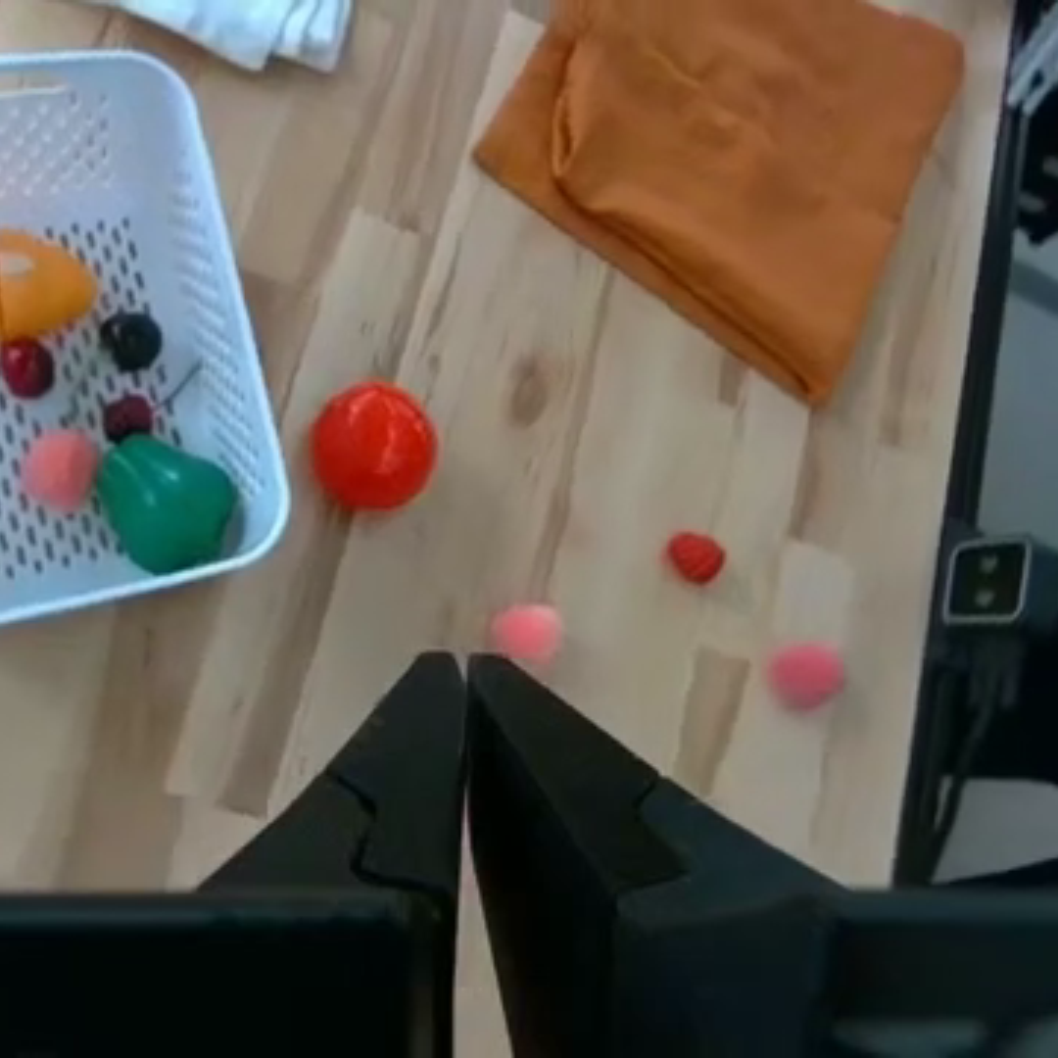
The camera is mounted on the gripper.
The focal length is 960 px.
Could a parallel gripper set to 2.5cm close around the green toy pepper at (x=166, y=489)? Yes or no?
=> No.
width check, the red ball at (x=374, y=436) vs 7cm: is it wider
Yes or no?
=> No.
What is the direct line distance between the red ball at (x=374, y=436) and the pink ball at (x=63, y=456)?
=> 12.4cm.
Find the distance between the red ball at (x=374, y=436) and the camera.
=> 39.9cm.
